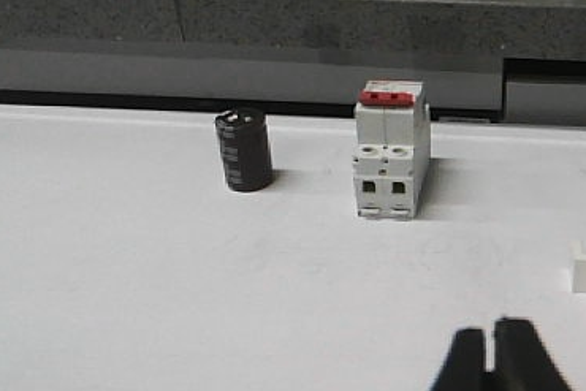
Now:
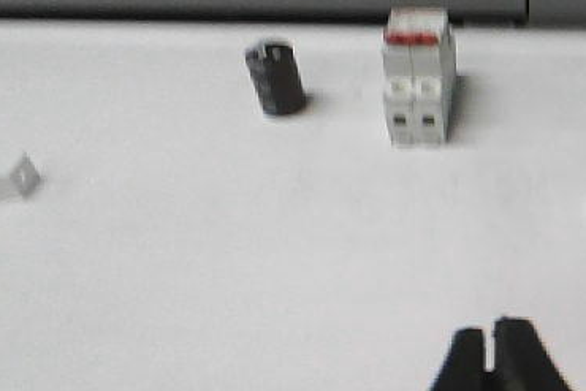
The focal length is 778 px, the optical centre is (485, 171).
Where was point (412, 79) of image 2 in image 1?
[385, 145]
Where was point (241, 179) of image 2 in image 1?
[195, 243]
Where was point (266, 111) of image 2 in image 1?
[231, 184]
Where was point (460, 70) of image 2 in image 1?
[434, 153]
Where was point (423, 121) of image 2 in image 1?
[393, 187]
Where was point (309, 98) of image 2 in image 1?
[277, 175]
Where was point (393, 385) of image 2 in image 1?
out of view
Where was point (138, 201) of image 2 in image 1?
[80, 261]
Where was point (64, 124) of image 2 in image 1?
[15, 189]
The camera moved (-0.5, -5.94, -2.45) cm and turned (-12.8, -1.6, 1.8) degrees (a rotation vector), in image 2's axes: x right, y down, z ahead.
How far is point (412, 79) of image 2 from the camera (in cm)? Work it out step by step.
Match in image 1: (385, 145)
Lens distortion: small
With the camera's turn undone = (385, 145) rotated by (12.8, 1.6, -1.8) degrees = (401, -30)
Disparity in y = -30 - 79 = -109 px
Pixels from centre = -30 - 171 = -201 px
Depth = (focal length · move down - pixels from centre · move ahead) / disparity = (778 · (-5.94) - (-201) · (-2.45)) / (-109) = (-4621.32 - 492.45) / (-109) = -5113.77 / (-109) = 46.9 cm
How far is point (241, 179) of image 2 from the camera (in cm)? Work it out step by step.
Match in image 1: (195, 243)
Lens distortion: small
With the camera's turn undone = (195, 243) rotated by (12.8, 1.6, -1.8) degrees = (218, 77)
Disparity in y = 77 - 179 = -102 px
Pixels from centre = 77 - 171 = -94 px
Depth = (focal length · move down - pixels from centre · move ahead) / disparity = (778 · (-5.94) - (-94) · (-2.45)) / (-102) = (-4621.32 - 230.3) / (-102) = -4851.62 / (-102) = 47.6 cm
